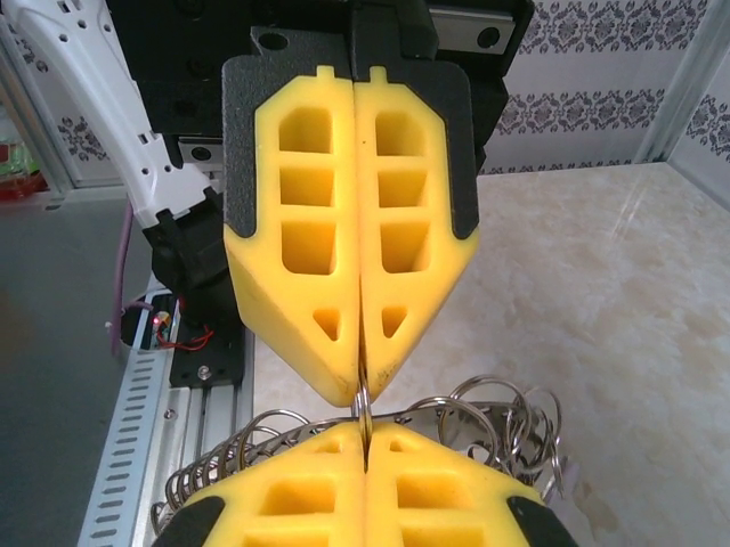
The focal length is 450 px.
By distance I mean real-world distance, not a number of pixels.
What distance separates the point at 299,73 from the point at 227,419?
387mm

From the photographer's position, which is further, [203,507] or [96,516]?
[96,516]

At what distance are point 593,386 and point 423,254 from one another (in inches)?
16.92

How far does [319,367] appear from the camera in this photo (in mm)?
85

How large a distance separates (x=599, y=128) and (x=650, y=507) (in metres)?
0.652

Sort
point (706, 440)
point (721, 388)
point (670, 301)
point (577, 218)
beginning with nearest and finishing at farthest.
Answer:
point (706, 440)
point (721, 388)
point (670, 301)
point (577, 218)

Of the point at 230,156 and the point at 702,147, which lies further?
the point at 702,147

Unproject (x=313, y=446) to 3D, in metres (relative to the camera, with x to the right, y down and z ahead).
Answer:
(-0.009, 0.030, 0.080)

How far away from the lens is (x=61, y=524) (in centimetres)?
34.7

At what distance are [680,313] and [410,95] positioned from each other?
562 mm

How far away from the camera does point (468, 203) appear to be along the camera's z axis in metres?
0.092

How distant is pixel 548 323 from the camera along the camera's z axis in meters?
0.506

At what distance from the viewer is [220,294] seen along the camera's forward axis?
446mm

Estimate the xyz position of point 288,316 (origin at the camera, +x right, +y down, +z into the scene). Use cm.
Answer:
(-1.4, 0.7, 8.2)

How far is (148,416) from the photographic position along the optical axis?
0.416m

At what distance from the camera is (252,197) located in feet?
0.277

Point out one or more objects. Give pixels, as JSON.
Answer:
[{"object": "keyring", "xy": [363, 401]}]

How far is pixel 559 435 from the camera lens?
40.6 centimetres
